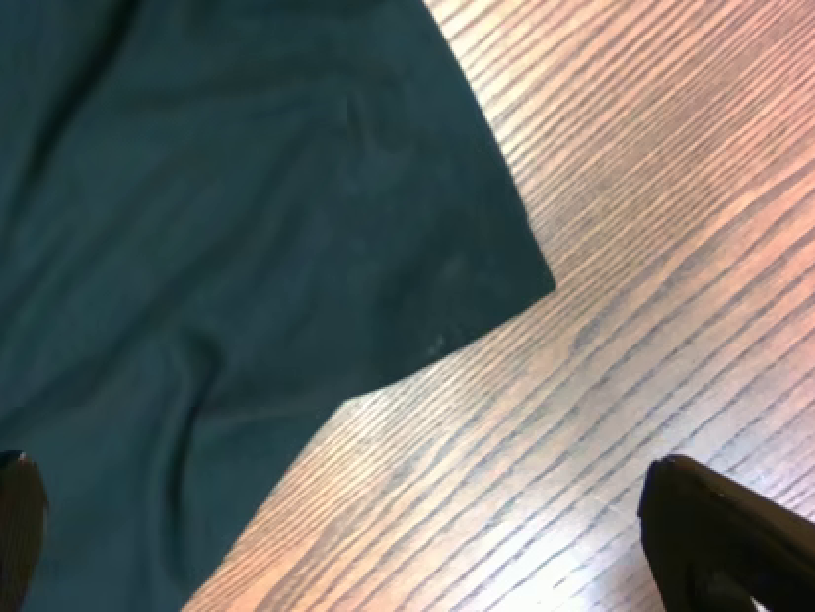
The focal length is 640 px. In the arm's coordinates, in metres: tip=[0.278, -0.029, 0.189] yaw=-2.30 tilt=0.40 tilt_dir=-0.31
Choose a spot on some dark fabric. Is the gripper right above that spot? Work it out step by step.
Dark fabric: pixel (121, 216)
Going straight down, the gripper lands at: (418, 303)
Gap right in the image ≈ -0.145 m
Gap up in the image ≈ 0.038 m
Image right, in the arm's axes = (cos(yaw), sin(yaw)) = (cos(-2.30), sin(-2.30)) = (-0.666, -0.746)
Image up, in the arm's axes = (-sin(yaw), cos(yaw)) = (0.746, -0.666)
Move = gap right × image right + gap up × image up = -0.145 × (-0.666, -0.746) + 0.038 × (0.746, -0.666) = (0.125, 0.083) m
Target = tip + move = (0.278, -0.029) + (0.125, 0.083) = (0.403, 0.054) m
Length of the move = √(0.125² + 0.083²) = 0.150 m
Lined up (within 0.02 m)? 0.150 ≥ 0.02, so no
